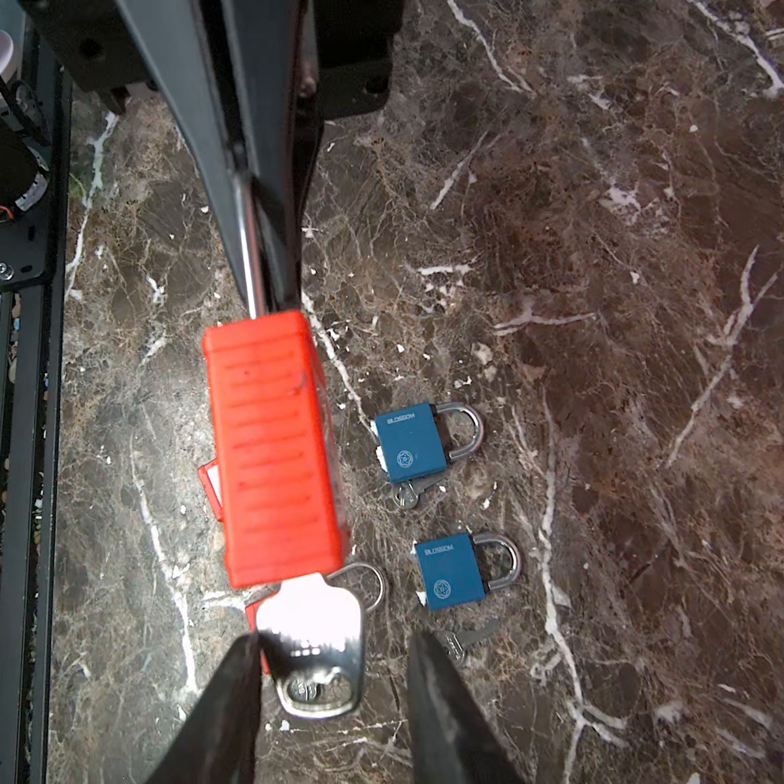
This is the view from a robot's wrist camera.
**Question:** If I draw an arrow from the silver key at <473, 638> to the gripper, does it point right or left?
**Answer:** Left.

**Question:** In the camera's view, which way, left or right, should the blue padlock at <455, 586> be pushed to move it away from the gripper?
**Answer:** Right.

